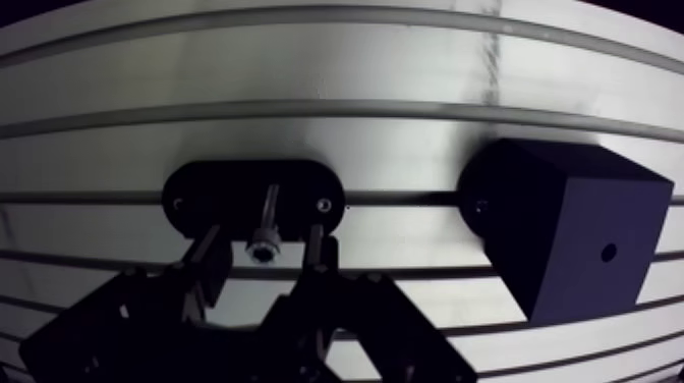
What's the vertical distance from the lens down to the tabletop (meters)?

roughly 0.203 metres

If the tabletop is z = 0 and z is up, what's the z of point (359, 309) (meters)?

roughly 0.102 metres

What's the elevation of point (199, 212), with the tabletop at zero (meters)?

roughly 0.016 metres

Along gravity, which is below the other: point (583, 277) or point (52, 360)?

point (583, 277)

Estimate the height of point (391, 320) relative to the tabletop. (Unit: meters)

roughly 0.116 metres

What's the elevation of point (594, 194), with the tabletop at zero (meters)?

roughly 0.070 metres

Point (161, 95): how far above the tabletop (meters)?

roughly 0.000 metres

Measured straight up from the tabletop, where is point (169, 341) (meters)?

roughly 0.132 metres

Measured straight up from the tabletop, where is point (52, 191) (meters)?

roughly 0.000 metres

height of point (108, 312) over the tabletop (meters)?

roughly 0.116 metres

